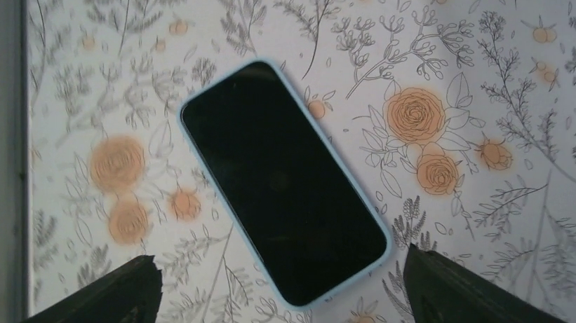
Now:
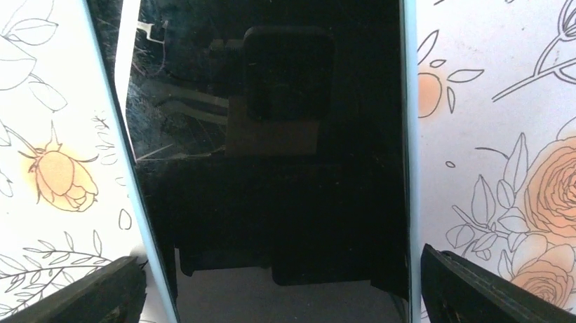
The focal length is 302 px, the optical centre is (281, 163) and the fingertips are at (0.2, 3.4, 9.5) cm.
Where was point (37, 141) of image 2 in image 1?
[173, 193]
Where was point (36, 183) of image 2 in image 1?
[175, 211]
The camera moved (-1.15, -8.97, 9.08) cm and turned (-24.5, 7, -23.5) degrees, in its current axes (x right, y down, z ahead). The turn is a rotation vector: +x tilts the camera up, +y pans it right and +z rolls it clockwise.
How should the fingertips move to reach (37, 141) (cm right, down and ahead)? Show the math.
Same point in image 1: (173, 193)
Lens distortion: small
With the camera's turn undone = (173, 193) rotated by (24.5, -7, 23.5) degrees = (143, -1)
Parallax in y = -1 - 141 = -142 px
Pixels from centre = -1 - 163 = -164 px
Depth = (focal length * move down - pixels from centre * move ahead) / parallax = (302 * (-8.97) - (-164) * 9.08) / (-142) = (-2708.94 - (-1489.12)) / (-142) = -1219.82 / (-142) = 8.6 cm
Right of the camera = (x - centre x) * depth / focal length = (37 - 281) * 8.6 / 302 = -6.9 cm
Down from the camera = (y - centre y) * depth / focal length = (141 - 163) * 8.6 / 302 = -0.6 cm
From the fingertips = (right, down, depth) - fingertips = (-6.9, -0.6, 8.6) - (0.2, 3.4, 9.5) = (-7.1, -4.0, -0.9) cm
Between the fingers? no
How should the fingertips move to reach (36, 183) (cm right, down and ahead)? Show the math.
Same point in image 1: (175, 211)
Lens distortion: small
With the camera's turn undone = (175, 211) rotated by (24.5, -7, 23.5) degrees = (141, 21)
Parallax in y = 21 - 183 = -162 px
Pixels from centre = 21 - 163 = -142 px
Depth = (focal length * move down - pixels from centre * move ahead) / parallax = (302 * (-8.97) - (-142) * 9.08) / (-162) = (-2708.94 - (-1289.36)) / (-162) = -1419.58 / (-162) = 8.8 cm
Right of the camera = (x - centre x) * depth / focal length = (36 - 281) * 8.8 / 302 = -7.1 cm
Down from the camera = (y - centre y) * depth / focal length = (183 - 163) * 8.8 / 302 = 0.6 cm
From the fingertips = (right, down, depth) - fingertips = (-7.1, 0.6, 8.8) - (0.2, 3.4, 9.5) = (-7.3, -2.8, -0.7) cm
Between the fingers? no
